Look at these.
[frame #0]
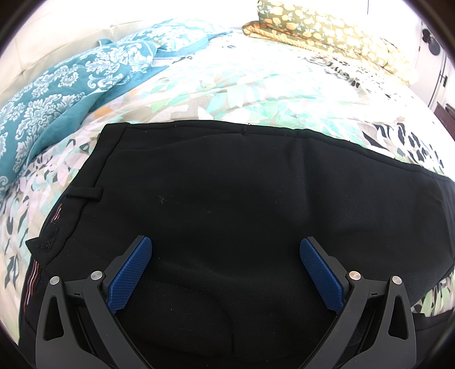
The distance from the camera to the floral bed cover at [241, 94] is two hundred thirty-three millimetres.
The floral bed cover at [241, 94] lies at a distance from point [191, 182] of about one hundred seventy-five millimetres.
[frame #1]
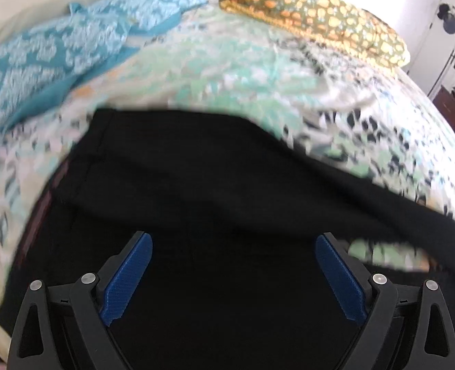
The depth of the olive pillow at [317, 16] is six hundred forty-one millimetres.
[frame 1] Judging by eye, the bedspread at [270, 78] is four hundred thirty-one millimetres from the camera.
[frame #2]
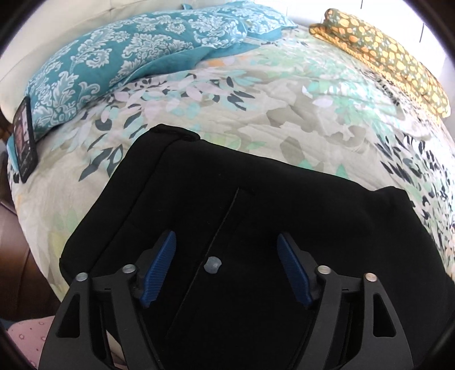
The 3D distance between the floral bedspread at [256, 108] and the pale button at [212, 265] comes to two hundred sixteen millimetres.
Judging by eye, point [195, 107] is two hundred twenty-seven millimetres from the camera.
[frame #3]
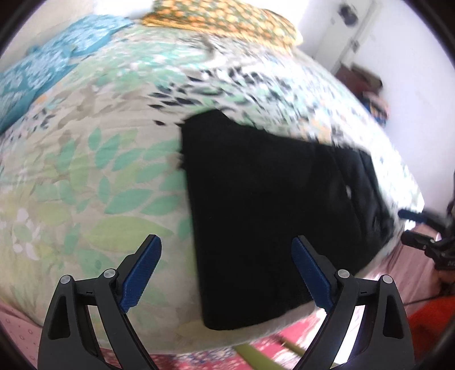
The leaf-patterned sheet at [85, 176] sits one hundred seventy-six millimetres from the camera.
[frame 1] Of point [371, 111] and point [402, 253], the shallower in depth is point [402, 253].
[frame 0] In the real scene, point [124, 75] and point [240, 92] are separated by two hundred seventy-three millimetres, point to point.
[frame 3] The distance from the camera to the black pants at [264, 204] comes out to two hundred one millimetres.
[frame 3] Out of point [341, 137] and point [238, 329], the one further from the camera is point [341, 137].
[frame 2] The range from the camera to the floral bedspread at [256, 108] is two hundred thirty-two millimetres.
